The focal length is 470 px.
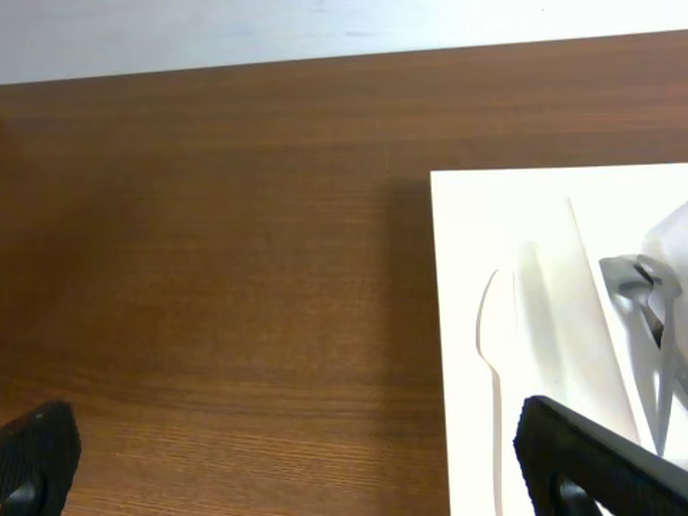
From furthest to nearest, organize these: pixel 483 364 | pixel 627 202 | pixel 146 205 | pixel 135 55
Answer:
pixel 135 55 → pixel 146 205 → pixel 627 202 → pixel 483 364

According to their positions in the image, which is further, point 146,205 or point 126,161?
point 126,161

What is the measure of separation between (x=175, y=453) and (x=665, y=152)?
1.456 ft

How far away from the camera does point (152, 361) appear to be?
33.2 centimetres

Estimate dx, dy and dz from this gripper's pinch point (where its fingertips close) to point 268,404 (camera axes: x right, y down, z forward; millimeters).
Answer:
(-41, 64, 213)

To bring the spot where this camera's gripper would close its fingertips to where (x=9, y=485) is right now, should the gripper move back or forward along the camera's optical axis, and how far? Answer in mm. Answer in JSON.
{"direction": "back", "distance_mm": 26}

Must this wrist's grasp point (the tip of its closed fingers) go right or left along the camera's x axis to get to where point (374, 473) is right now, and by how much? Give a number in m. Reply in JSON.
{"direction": "right", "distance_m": 0.028}

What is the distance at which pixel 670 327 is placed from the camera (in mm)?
314

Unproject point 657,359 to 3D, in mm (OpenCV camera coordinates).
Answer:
(192, 63, 305)

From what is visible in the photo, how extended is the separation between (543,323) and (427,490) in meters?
0.14

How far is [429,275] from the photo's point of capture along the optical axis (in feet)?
1.17

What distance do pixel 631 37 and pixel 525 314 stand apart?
0.36 m

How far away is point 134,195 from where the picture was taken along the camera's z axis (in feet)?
1.44

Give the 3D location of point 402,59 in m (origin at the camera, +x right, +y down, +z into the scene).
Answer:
(0.063, -0.220, 0.522)

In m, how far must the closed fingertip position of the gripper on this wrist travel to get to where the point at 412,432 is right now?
0.21

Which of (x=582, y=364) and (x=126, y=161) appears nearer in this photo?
(x=582, y=364)

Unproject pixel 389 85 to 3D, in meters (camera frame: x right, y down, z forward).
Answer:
(0.046, -0.183, 0.498)

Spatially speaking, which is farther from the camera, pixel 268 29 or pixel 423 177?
pixel 268 29

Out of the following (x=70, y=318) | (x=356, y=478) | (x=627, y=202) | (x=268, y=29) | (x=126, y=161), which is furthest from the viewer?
(x=268, y=29)

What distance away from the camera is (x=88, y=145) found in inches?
19.54

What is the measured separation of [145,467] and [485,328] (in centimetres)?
24.3

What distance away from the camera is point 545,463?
3.51 inches

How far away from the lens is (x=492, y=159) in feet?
1.38

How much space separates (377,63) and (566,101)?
0.646ft

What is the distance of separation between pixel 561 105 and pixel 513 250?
183 mm

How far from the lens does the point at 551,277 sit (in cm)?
33.2

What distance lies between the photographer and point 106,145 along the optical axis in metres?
0.49
